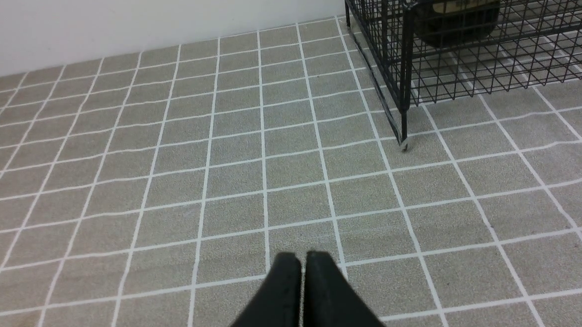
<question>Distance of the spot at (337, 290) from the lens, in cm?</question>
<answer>9.1</answer>
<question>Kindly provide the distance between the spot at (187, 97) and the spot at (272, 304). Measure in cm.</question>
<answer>40.5</answer>
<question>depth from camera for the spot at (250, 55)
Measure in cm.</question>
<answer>51.7</answer>
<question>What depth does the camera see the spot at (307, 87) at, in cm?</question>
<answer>45.0</answer>
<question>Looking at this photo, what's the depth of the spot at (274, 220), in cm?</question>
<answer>32.0</answer>
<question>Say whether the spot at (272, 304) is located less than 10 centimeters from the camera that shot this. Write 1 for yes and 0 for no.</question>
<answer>1</answer>
